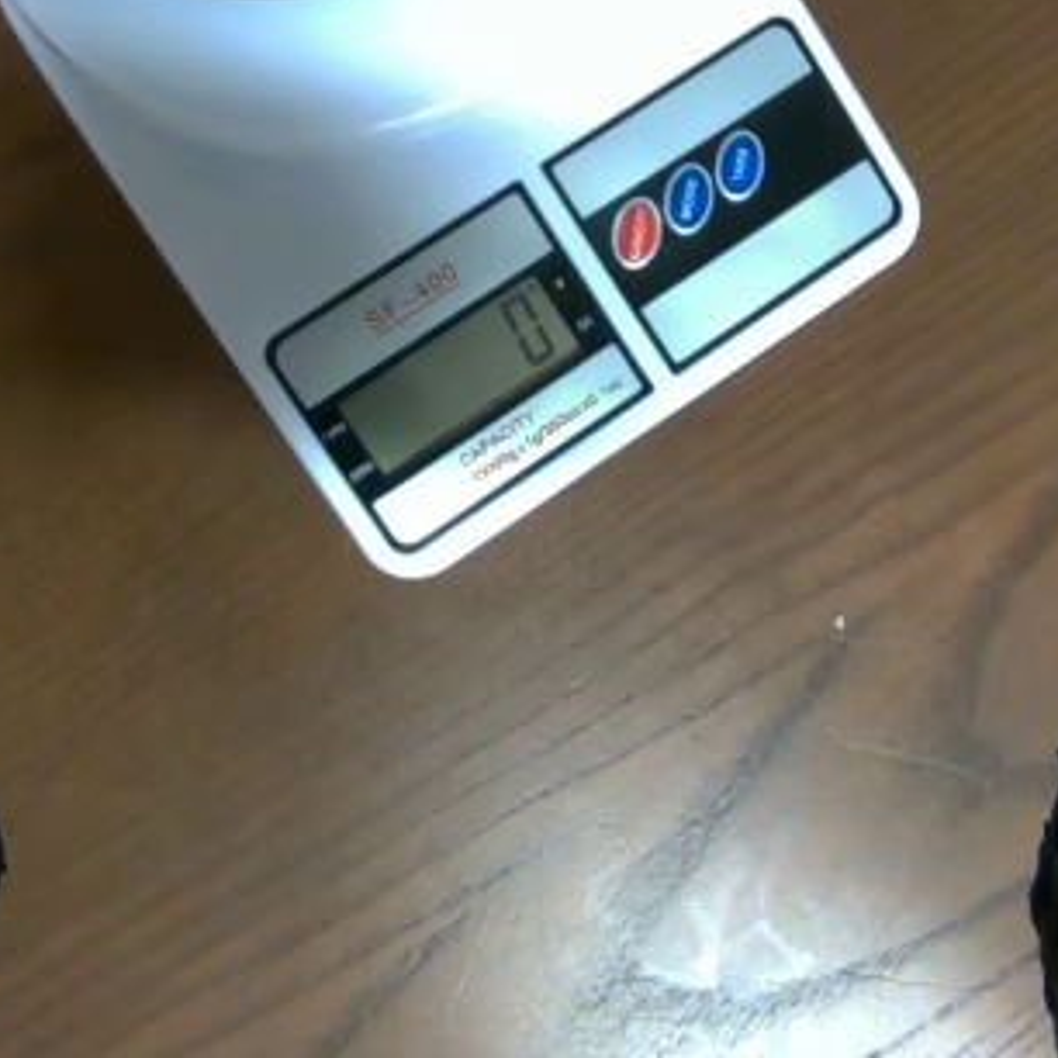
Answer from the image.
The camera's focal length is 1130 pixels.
What's the span of the display at pixel (x=509, y=337) along its longest direction? Answer in mm.

52 mm

Looking at the display at pixel (x=509, y=337), how wide is it? Answer in mm.

20 mm

